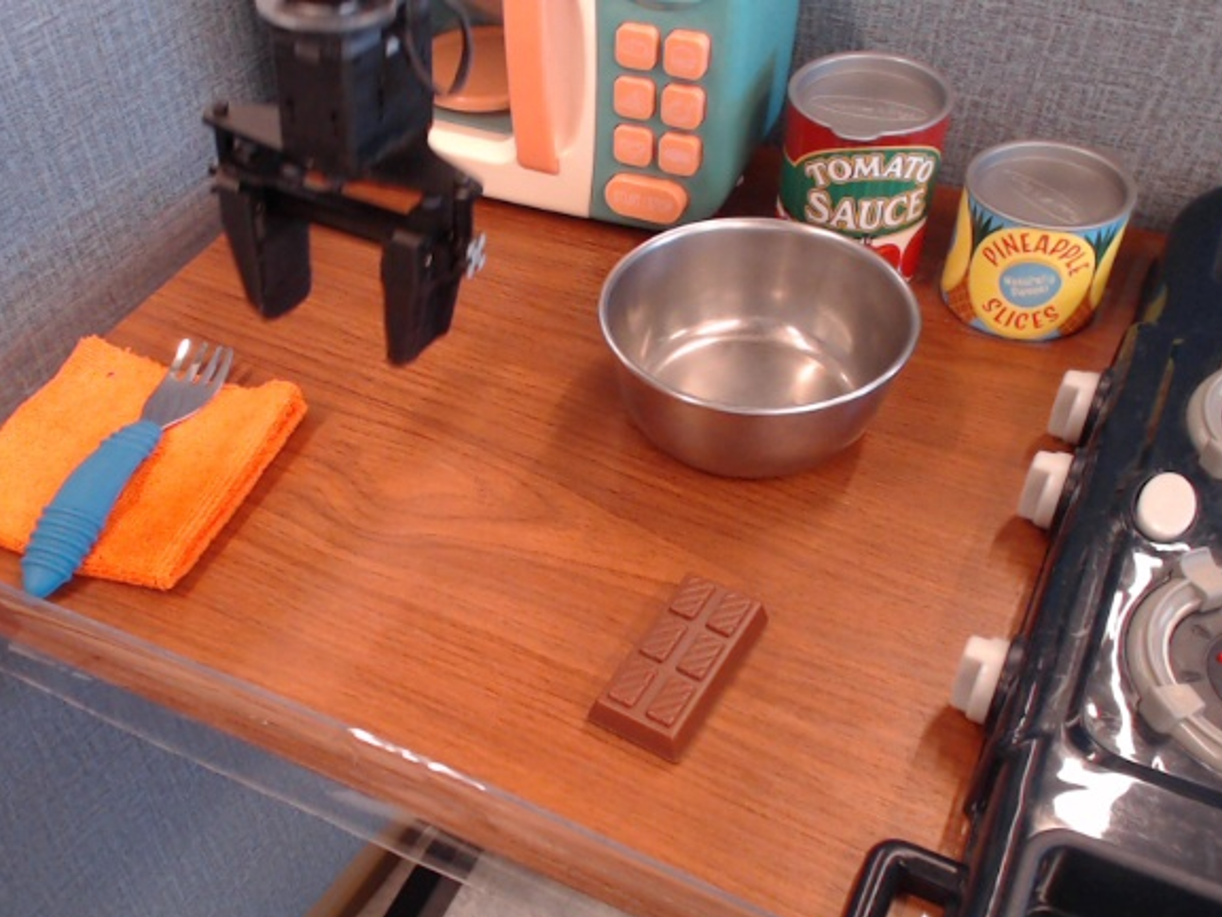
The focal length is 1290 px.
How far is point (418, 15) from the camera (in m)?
0.392
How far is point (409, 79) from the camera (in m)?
0.399
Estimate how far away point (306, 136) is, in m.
0.392
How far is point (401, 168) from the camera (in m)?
0.392
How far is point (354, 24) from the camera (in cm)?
36.1
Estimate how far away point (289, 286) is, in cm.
44.9
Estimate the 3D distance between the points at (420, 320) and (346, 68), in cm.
7.9
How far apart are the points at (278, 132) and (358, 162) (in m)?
0.036
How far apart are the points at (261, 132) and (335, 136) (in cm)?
3.5
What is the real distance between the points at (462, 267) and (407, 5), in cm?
7.9
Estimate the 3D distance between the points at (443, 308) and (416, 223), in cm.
4.2
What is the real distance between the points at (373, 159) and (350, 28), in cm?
4.4
